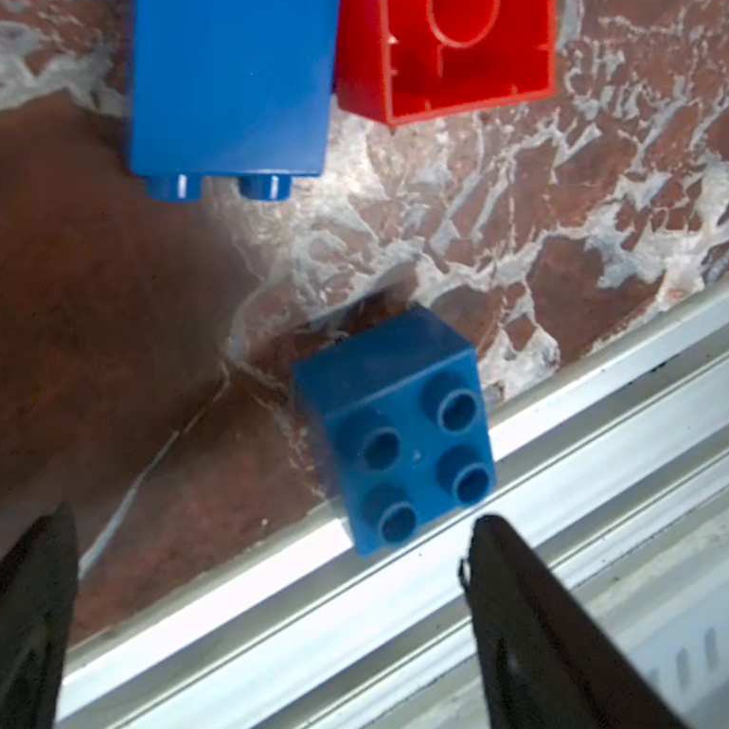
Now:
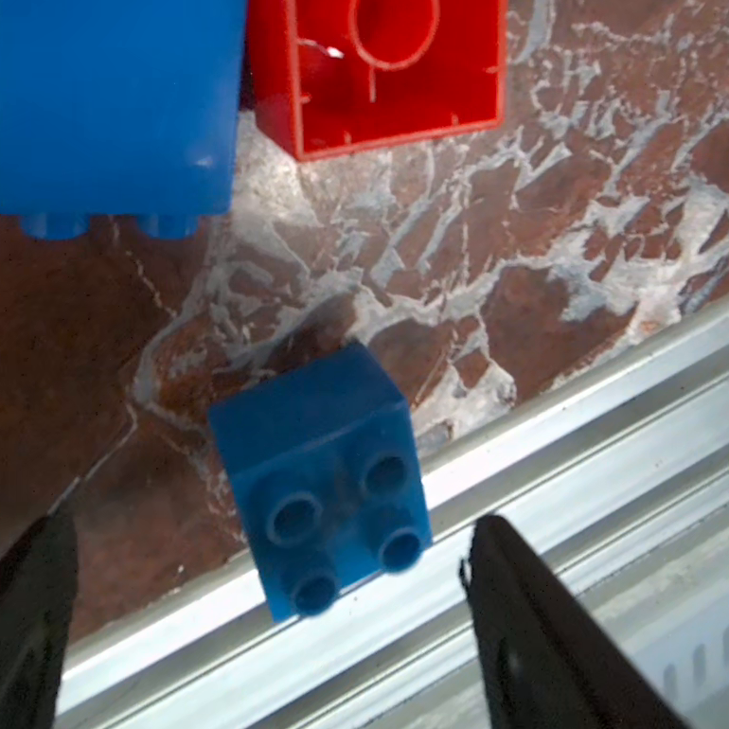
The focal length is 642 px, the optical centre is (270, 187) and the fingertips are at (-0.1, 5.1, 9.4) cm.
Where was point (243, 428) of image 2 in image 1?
[326, 379]
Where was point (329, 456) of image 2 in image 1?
[409, 396]
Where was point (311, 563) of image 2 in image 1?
[393, 498]
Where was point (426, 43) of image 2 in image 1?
[489, 25]
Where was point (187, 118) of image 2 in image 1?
[292, 92]
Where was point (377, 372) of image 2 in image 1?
[442, 327]
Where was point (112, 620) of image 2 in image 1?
[203, 571]
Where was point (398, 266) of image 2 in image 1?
[454, 235]
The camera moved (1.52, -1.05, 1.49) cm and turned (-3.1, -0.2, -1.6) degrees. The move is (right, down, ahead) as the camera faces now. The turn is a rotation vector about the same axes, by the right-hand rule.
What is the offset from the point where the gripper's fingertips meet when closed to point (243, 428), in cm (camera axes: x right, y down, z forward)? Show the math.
Match in image 1: (326, 379)
Lens distortion: small
Corrected for the turn = (326, 379) rotated by (3.1, 0.2, 1.6) degrees = (323, 343)
Shift in y = 343 - 428 = -85 px
Pixels from centre = 343 - 187 = 156 px
Depth = (focal length * move down - pixels from centre * move ahead) / shift = (642 * (-1.05) - 156 * 1.49) / (-85) = (-674.1 - 232.44) / (-85) = -906.54 / (-85) = 10.7 cm
Right of the camera: about -0.4 cm
Down from the camera: about 3.8 cm
From the fingertips = (right, down, depth) - fingertips = (-0.4, 3.8, 10.7) - (-0.1, 5.1, 9.4) = (-0.3, -1.3, 1.3) cm
Between the fingers? no
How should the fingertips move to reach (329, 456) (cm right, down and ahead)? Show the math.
Match in image 1: (409, 396)
Lens distortion: small
Corrected for the turn = (409, 396) rotated by (3.1, 0.2, 1.6) degrees = (404, 362)
Shift in y = 362 - 456 = -94 px
Pixels from centre = 362 - 187 = 175 px
Depth = (focal length * move down - pixels from centre * move ahead) / shift = (642 * (-1.05) - 175 * 1.49) / (-94) = (-674.1 - 260.75) / (-94) = -934.85 / (-94) = 9.9 cm
Right of the camera: about 0.9 cm
Down from the camera: about 3.9 cm
From the fingertips = (right, down, depth) - fingertips = (0.9, 3.9, 9.9) - (-0.1, 5.1, 9.4) = (1.0, -1.2, 0.5) cm
Between the fingers? maybe
